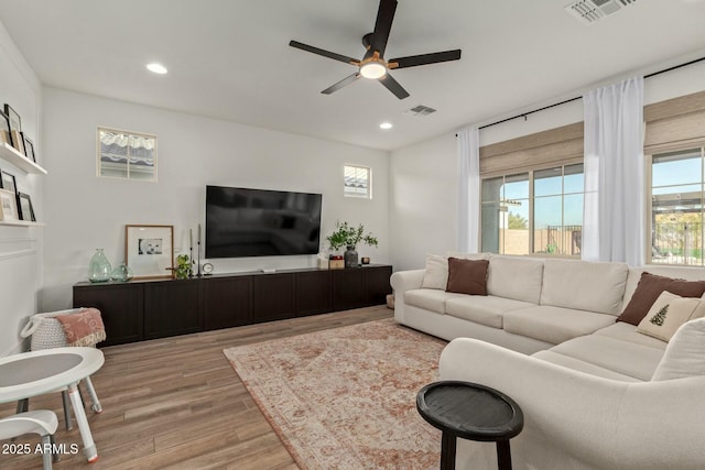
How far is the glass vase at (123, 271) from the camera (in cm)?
374.0
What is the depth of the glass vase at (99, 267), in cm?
363.1
